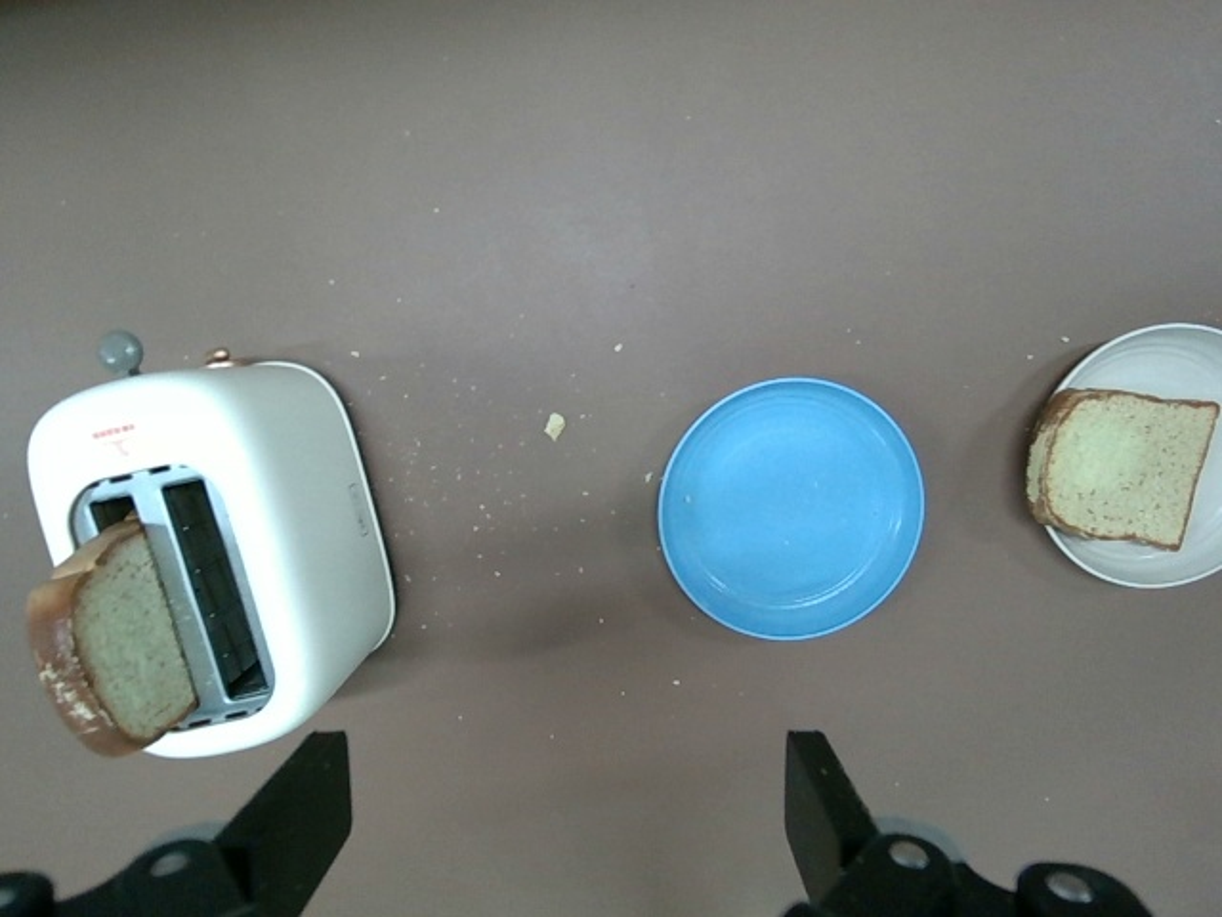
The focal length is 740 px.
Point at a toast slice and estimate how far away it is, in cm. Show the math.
Position in the image: (104, 639)
Edges: (75, 555), (141, 747)
Size in the image = sqrt((141 - 75)**2 + (747 - 555)**2) = 203 px
Real size ~ 10.2 cm
Distance from the camera = focal length * real size / size in the image = 740 * 10.2 / 203 = 37.2 cm
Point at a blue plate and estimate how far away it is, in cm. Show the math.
Position in the image: (791, 505)
Edges: (659, 509), (923, 509)
Size in the image = 923 - 659 = 264 px
Real size ~ 19.9 cm
Distance from the camera = focal length * real size / size in the image = 740 * 19.9 / 264 = 55.8 cm
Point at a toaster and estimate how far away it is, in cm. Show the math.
Position in the image: (231, 457)
Edges: (161, 372), (282, 735)
Size in the image = sqrt((282 - 161)**2 + (735 - 372)**2) = 383 px
Real size ~ 21.5 cm
Distance from the camera = focal length * real size / size in the image = 740 * 21.5 / 383 = 41.5 cm
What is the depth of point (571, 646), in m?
0.59
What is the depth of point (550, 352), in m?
0.55
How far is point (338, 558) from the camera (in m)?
0.48
